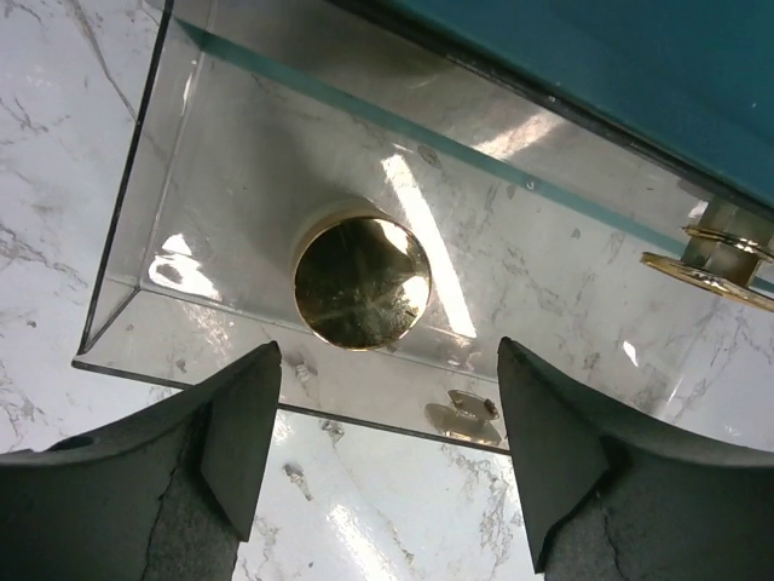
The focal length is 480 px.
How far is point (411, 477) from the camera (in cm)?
28.7
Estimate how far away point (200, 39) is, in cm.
19.3
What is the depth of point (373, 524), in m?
0.292
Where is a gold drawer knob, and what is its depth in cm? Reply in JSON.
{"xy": [714, 254], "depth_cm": 13.0}
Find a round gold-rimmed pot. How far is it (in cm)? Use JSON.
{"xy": [360, 282], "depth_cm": 18.5}
